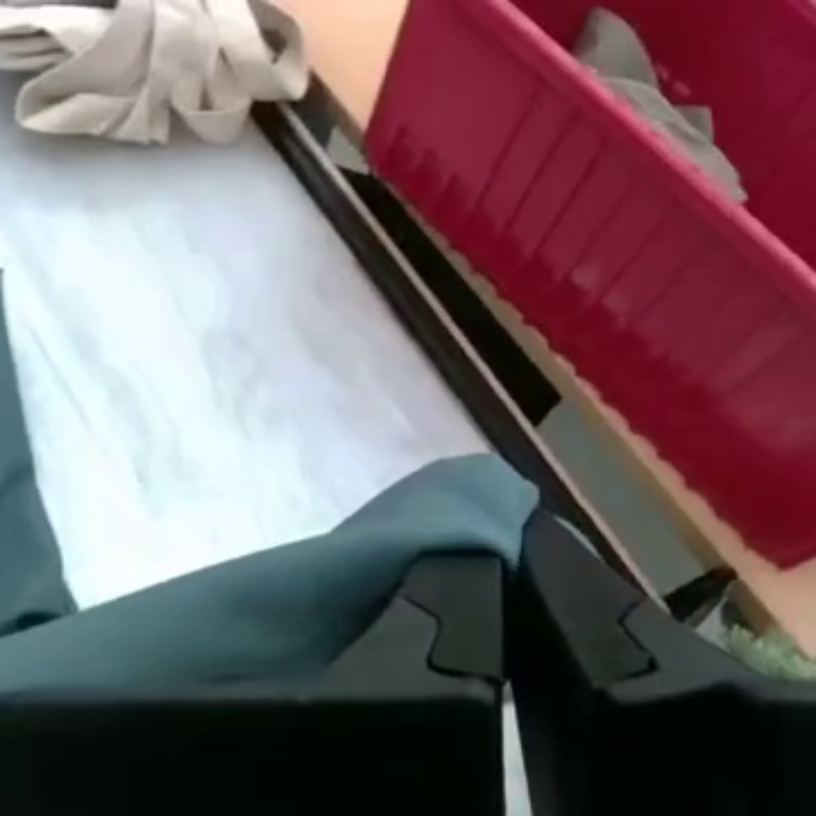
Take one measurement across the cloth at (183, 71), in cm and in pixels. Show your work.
Actual size ≈ 22.8 cm
Opposite edges: (19, 71), (307, 71)
Apparent size = 307 − 19 = 288 px
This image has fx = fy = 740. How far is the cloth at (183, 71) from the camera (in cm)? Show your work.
Depth = focal length × actual size / apparent size = 740 × 22.8 / 288 = 58.6 cm
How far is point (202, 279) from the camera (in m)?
0.572
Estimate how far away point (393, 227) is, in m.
0.672
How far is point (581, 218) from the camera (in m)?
0.540
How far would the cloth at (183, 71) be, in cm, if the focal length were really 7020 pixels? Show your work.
Depth = focal length × actual size / apparent size = 7020 × 22.8 / 288 = 555.8 cm
